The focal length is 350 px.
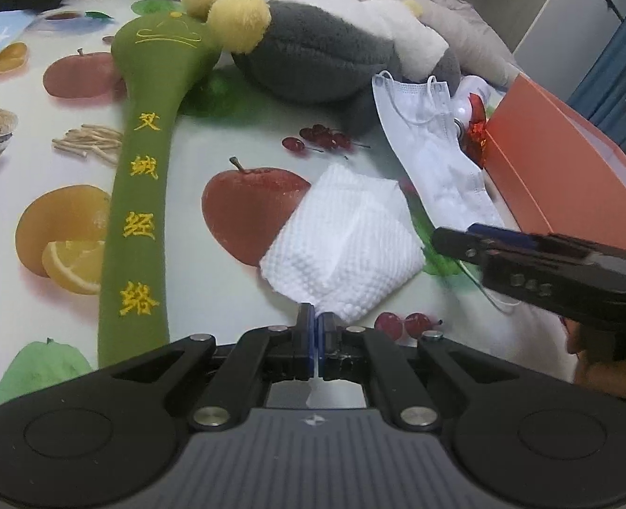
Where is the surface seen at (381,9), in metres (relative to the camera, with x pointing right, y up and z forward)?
(0.073, 0.258, 0.302)

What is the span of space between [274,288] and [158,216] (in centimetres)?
6.8

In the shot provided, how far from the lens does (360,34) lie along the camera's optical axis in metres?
0.244

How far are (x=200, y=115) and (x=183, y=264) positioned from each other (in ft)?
0.458

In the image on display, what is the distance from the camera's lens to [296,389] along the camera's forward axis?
158 mm

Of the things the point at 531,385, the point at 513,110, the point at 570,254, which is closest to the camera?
the point at 531,385

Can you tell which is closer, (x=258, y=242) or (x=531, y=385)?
(x=531, y=385)

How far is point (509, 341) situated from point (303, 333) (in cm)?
18.5

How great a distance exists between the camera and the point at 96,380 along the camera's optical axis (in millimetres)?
66

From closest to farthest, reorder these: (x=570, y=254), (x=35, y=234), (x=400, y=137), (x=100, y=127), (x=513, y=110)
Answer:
(x=35, y=234), (x=570, y=254), (x=100, y=127), (x=400, y=137), (x=513, y=110)

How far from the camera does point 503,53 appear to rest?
3.044 ft

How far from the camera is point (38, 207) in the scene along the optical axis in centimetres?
15.6

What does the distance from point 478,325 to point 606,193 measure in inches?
6.94

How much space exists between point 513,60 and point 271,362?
1.321 metres

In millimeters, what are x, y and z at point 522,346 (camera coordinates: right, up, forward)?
(156, -72, 224)

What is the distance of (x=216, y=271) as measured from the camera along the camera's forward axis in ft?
0.601

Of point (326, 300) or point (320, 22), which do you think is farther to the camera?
point (320, 22)

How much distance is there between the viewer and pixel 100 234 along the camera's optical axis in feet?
0.541

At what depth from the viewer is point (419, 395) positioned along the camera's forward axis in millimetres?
69

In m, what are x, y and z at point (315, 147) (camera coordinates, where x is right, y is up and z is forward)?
(0.002, 0.088, 0.281)

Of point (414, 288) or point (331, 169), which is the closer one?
point (414, 288)

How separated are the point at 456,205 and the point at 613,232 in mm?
150

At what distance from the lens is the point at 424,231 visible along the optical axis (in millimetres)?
260
